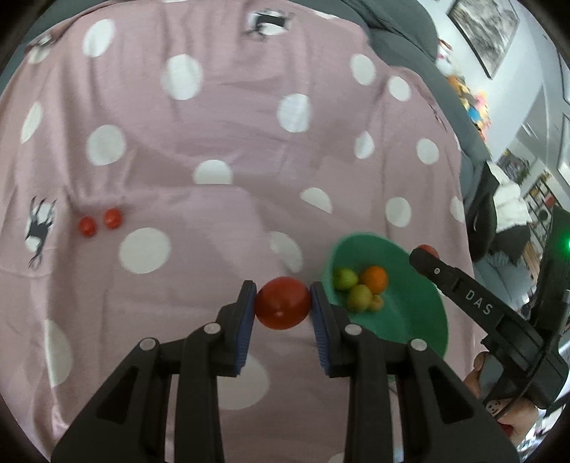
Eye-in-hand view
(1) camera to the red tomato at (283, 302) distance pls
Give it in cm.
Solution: 11.2
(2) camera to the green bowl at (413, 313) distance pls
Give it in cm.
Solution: 28.2
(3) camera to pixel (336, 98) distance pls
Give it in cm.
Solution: 34.2
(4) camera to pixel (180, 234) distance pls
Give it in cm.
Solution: 27.0
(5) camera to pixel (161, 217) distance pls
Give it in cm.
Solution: 27.2
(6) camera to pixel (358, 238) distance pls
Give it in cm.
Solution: 28.1
